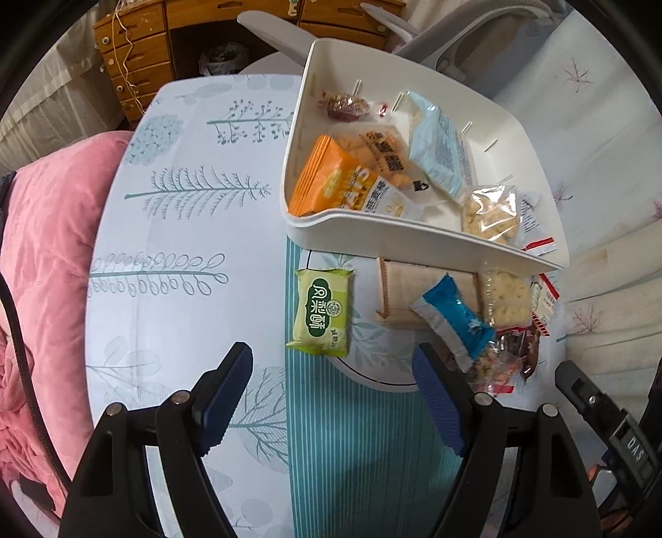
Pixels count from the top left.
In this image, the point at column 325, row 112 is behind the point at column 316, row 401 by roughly 2.1 inches.
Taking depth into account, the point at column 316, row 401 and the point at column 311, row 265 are 4.6 inches apart.
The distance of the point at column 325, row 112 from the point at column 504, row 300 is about 11.4 inches.
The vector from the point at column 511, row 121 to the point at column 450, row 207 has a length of 7.8 inches.
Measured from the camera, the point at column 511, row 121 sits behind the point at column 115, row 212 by 2.5 inches.
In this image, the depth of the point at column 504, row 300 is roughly 8.9 inches.
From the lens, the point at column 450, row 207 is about 10.8 inches away.
